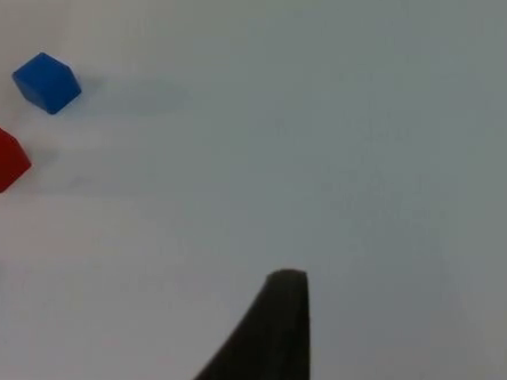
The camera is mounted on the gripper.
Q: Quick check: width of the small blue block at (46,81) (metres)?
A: 0.038 metres
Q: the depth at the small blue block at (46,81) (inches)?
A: 19.6 inches
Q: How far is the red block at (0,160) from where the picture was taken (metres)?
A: 0.461 metres
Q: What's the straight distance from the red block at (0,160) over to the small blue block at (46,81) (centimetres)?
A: 6.7 centimetres
